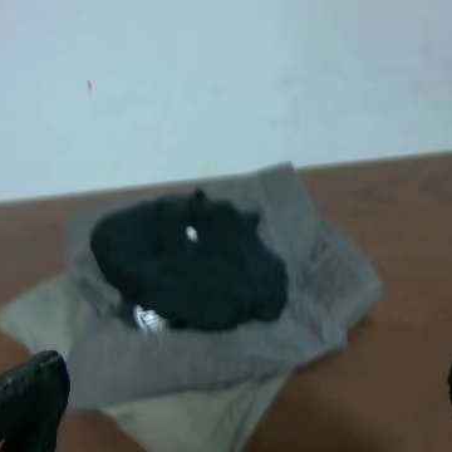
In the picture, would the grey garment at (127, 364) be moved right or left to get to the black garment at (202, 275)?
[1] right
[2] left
[1] right

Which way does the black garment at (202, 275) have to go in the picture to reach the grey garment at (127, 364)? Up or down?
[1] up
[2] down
[2] down

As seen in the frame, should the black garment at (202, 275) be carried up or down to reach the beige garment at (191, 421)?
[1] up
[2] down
[2] down

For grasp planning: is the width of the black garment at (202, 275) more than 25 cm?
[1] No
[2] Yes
[1] No

